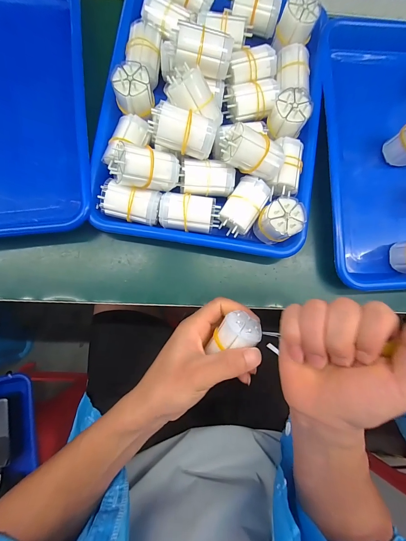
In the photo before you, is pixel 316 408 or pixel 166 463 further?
pixel 166 463

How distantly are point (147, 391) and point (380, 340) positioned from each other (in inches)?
7.70

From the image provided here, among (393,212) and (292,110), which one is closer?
(292,110)

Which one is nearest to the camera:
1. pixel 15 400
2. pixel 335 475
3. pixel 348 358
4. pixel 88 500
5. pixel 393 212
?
pixel 348 358

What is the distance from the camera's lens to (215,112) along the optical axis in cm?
28.4

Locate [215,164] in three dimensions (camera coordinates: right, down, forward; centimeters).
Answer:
(1.4, -11.4, 28.8)

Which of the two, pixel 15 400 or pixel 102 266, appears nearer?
pixel 102 266

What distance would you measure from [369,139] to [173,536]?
493mm

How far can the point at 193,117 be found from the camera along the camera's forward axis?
9.89 inches

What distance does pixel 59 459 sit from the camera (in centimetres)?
26.8

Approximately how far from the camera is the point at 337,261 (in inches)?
11.78

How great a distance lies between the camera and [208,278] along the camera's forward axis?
1.054 ft

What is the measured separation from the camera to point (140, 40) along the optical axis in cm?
30.1

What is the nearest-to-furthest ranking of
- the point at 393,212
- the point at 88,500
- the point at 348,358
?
the point at 348,358 → the point at 88,500 → the point at 393,212

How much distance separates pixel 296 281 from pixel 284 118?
0.178 m

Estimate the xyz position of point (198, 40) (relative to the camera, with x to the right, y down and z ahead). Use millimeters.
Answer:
(-4, -227, 264)

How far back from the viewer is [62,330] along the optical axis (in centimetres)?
108.2

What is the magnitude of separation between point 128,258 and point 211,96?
19.3 cm

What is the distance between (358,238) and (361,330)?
17.6 cm

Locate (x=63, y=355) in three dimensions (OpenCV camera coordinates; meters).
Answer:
(-0.568, 0.346, 1.090)

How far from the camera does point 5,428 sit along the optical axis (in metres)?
0.548

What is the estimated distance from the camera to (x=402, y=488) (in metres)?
0.699

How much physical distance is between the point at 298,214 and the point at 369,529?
32.4 centimetres
